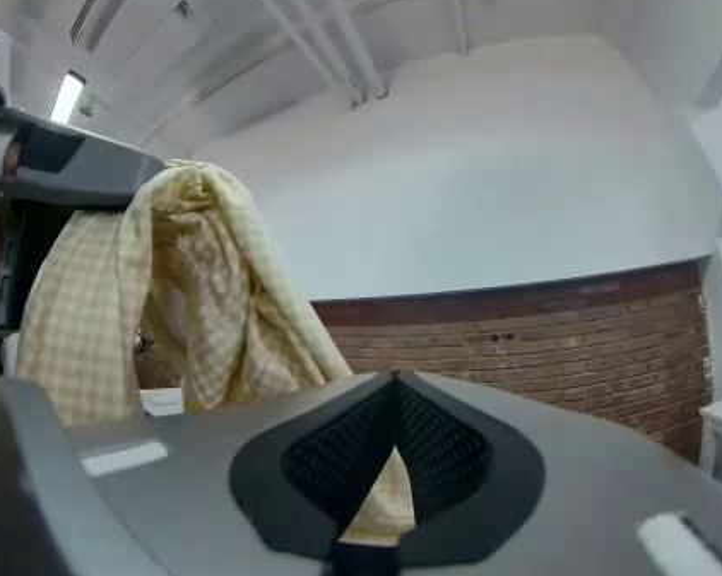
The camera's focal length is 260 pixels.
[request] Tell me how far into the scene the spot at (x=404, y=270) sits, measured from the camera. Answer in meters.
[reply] About 1.243 meters.
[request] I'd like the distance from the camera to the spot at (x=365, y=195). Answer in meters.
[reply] About 1.405 meters.
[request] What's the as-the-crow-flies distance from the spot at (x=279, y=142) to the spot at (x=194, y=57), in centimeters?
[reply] About 105.5 centimeters.
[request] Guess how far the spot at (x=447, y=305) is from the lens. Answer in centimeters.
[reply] About 125.6 centimeters.
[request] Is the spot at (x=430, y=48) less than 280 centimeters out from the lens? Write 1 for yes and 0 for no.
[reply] 1
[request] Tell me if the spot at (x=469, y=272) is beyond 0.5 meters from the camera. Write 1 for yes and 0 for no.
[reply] 1
